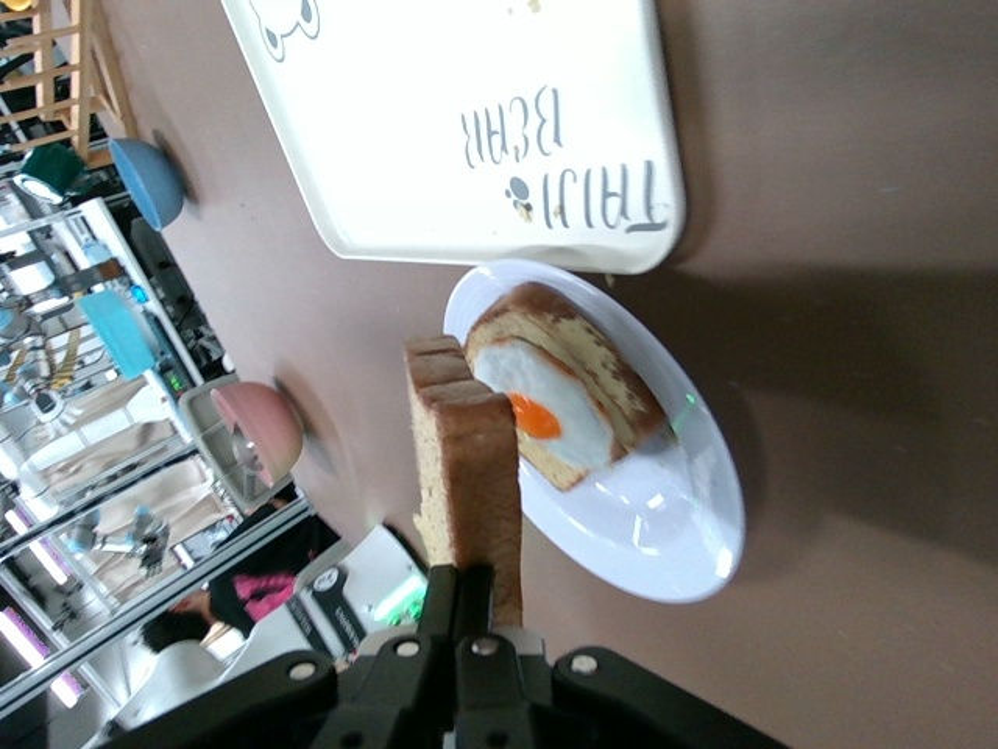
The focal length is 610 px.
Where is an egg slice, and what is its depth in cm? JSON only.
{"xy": [555, 412], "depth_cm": 31.3}
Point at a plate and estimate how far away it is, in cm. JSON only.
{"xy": [652, 523], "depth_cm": 35.1}
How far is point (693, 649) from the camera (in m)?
0.42
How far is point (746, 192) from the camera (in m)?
0.23
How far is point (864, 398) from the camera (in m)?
0.23
